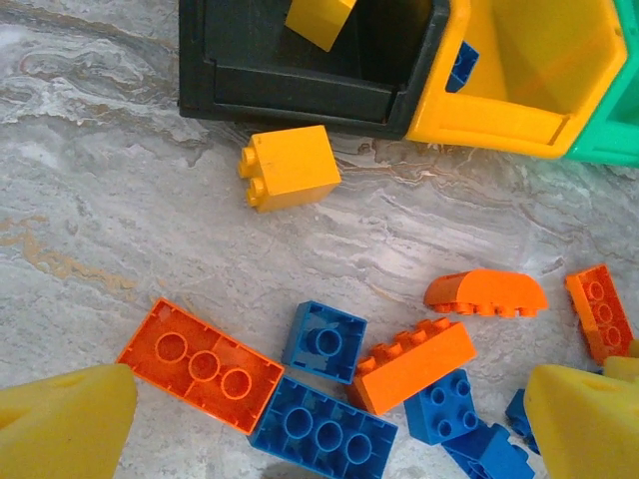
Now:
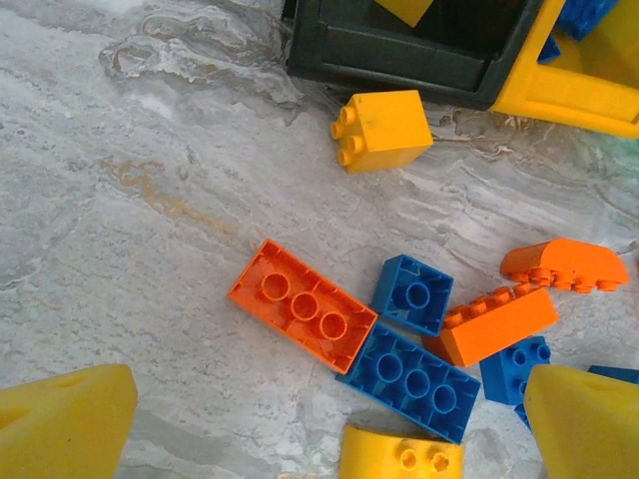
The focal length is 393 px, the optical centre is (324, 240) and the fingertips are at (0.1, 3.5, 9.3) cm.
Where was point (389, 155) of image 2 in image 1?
[297, 194]
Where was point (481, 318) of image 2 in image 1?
[395, 362]
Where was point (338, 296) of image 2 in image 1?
[241, 352]
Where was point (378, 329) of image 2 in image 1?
[287, 382]
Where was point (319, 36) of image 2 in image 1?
[208, 76]
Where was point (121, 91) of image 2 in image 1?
out of view
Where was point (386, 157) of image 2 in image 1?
[294, 196]
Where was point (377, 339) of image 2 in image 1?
[286, 393]
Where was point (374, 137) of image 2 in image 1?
[275, 179]
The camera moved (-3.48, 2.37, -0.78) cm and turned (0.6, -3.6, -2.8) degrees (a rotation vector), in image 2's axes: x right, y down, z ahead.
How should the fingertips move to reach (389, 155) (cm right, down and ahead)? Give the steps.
Match in image 1: (297, 194)
Lens distortion: small
Corrected for the turn = (297, 194) rotated by (-0.6, 3.6, 2.8) degrees = (324, 198)
Disparity in x = 324 - 389 = -65 px
Pixels from centre = 324 - 324 = 0 px
Depth = (focal length * move right - pixels from centre * move ahead) / disparity = (393 * (-3.48) - 0 * (-0.78)) / (-65) = (-1367.64 - 0) / (-65) = -1367.64 / (-65) = 21.0 cm
Right of the camera = (x - centre x) * depth / focal length = (389 - 324) * 21.0 / 393 = 3.5 cm
Down from the camera = (y - centre y) * depth / focal length = (155 - 240) * 21.0 / 393 = -4.5 cm
Offset = (right, down, depth) - fingertips = (3.5, -4.5, 21.0) - (0.1, 3.5, 9.3) = (3.4, -8.0, 11.7) cm
Would the fingertips close on that exact spot? no
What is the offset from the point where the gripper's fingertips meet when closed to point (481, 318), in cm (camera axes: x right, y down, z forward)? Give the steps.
Match in image 1: (395, 362)
Lens distortion: small
Corrected for the turn = (395, 362) rotated by (-0.6, 3.6, 2.8) degrees = (415, 372)
Disparity in x = 415 - 481 = -66 px
Pixels from centre = 415 - 324 = 91 px
Depth = (focal length * move right - pixels from centre * move ahead) / disparity = (393 * (-3.48) - 91 * (-0.78)) / (-66) = (-1367.64 - (-70.98)) / (-66) = -1296.66 / (-66) = 19.6 cm
Right of the camera = (x - centre x) * depth / focal length = (481 - 324) * 19.6 / 393 = 7.8 cm
Down from the camera = (y - centre y) * depth / focal length = (318 - 240) * 19.6 / 393 = 3.9 cm
Offset = (right, down, depth) - fingertips = (7.8, 3.9, 19.6) - (0.1, 3.5, 9.3) = (7.7, 0.4, 10.3) cm
Would the fingertips close on that exact spot? no
